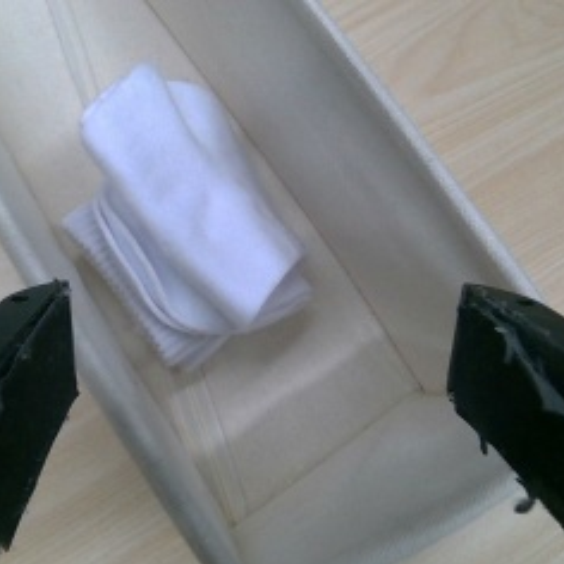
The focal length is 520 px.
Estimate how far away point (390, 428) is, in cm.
19.9
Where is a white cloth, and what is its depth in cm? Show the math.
Pixel: (187, 244)
Opposite edges: (103, 95), (237, 332)
Span in pixels = sqrt((237 - 103)^2 + (332 - 95)^2) = 272 px
Actual span: about 9.1 cm
Depth = focal length * actual span / span in pixels = 520 * 9.1 / 272 = 17.4 cm
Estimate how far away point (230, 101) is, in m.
0.234
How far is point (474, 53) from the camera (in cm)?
26.3
